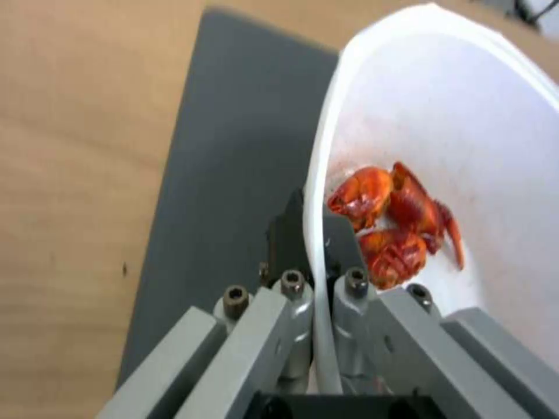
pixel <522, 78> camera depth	18.0 cm
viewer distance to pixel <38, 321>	15.1 cm
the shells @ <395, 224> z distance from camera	21.2 cm
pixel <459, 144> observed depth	20.8 cm
